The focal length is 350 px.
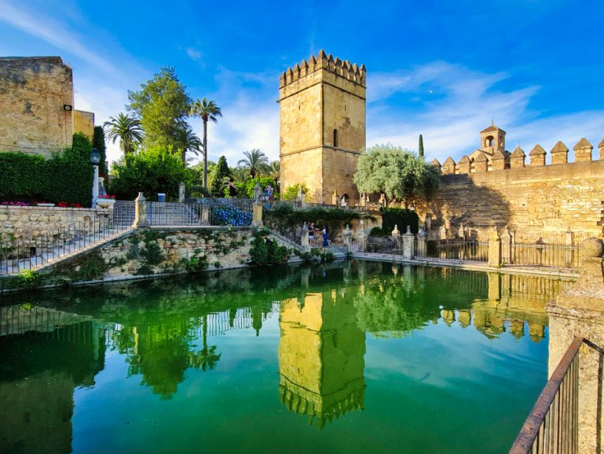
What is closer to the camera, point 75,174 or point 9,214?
point 9,214

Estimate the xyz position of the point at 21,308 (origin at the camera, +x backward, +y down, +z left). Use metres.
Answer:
(-7.79, 1.86, 6.47)

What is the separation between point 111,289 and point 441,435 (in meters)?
9.64

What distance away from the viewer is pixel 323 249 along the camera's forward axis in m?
18.0

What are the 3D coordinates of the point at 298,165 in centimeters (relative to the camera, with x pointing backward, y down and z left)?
(-3136, -556, 39)

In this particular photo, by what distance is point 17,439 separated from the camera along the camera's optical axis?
3381 millimetres

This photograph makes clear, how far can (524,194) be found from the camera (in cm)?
2421

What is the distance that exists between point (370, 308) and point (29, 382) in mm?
6595

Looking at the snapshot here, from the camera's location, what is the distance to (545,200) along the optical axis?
23.4 meters

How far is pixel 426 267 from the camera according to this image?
602 inches

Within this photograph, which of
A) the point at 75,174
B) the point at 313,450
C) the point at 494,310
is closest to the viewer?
the point at 313,450

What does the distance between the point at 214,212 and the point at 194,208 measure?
2241 millimetres

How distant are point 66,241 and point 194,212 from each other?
616 centimetres

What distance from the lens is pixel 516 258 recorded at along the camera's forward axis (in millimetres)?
15820

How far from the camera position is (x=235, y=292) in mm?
10200

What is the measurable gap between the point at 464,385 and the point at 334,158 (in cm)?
2654

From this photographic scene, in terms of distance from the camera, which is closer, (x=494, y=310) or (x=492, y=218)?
(x=494, y=310)

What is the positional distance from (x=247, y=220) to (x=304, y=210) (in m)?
4.81

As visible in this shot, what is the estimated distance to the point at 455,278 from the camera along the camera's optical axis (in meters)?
12.3

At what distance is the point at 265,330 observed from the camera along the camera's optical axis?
22.8ft

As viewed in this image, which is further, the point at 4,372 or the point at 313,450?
the point at 4,372

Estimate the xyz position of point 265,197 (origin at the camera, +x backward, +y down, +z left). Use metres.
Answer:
(-22.71, -1.97, 2.45)

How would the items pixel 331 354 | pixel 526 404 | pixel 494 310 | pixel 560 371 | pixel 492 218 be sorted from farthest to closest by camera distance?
pixel 492 218, pixel 494 310, pixel 331 354, pixel 526 404, pixel 560 371
